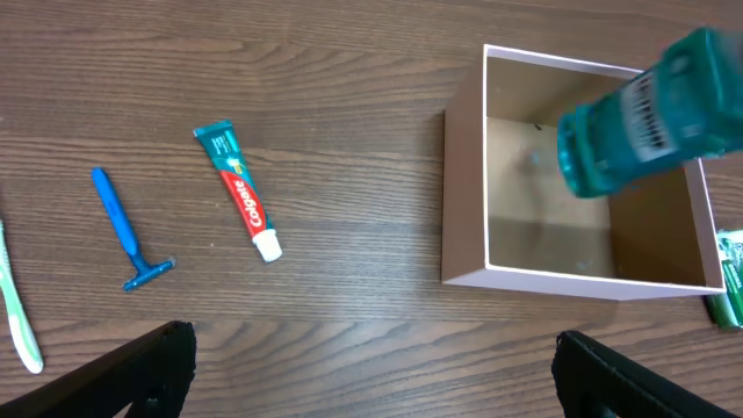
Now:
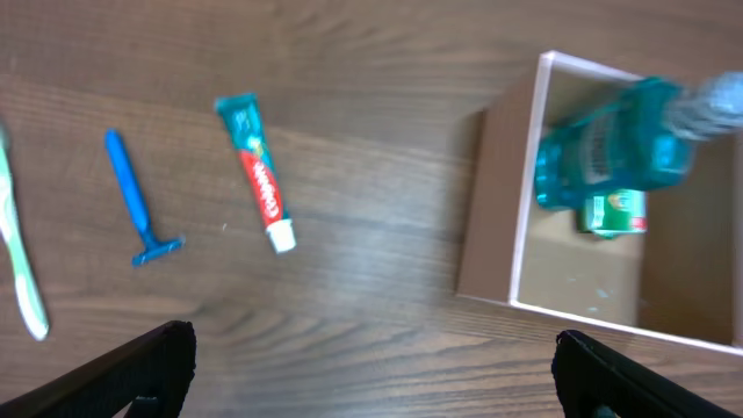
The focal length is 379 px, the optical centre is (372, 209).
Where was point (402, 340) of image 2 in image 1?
[396, 334]
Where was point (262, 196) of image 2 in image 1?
[245, 210]
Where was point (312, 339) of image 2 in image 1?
[308, 343]
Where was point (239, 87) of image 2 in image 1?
[215, 117]
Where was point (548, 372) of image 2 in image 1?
[546, 349]
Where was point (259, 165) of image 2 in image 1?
[239, 183]
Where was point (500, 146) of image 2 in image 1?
[460, 136]
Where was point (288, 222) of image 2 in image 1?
[272, 232]
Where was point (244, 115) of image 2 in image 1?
[221, 140]
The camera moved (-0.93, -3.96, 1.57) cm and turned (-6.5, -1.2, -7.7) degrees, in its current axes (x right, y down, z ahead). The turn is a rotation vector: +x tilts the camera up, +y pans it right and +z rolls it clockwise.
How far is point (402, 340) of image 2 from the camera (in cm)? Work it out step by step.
Match in image 1: (396, 334)
Lens distortion: small
Without the rotation = (396, 334) rotated by (6.5, 1.2, 7.7) degrees = (389, 291)
Disparity in y = 291 - 340 = -49 px
Pixels from centre = 291 - 209 = 82 px
Depth = (focal length * move down - pixels from centre * move ahead) / disparity = (379 * (-3.96) - 82 * 1.57) / (-49) = (-1500.84 - 128.74) / (-49) = -1629.58 / (-49) = 33.3 cm
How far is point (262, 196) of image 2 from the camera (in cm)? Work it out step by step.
Match in image 1: (245, 210)
Lens distortion: small
Without the rotation = (245, 210) rotated by (6.5, 1.2, 7.7) degrees = (257, 151)
Disparity in y = 151 - 196 = -45 px
Pixels from centre = 151 - 209 = -58 px
Depth = (focal length * move down - pixels from centre * move ahead) / disparity = (379 * (-3.96) - (-58) * 1.57) / (-45) = (-1500.84 - (-91.06)) / (-45) = -1409.78 / (-45) = 31.3 cm
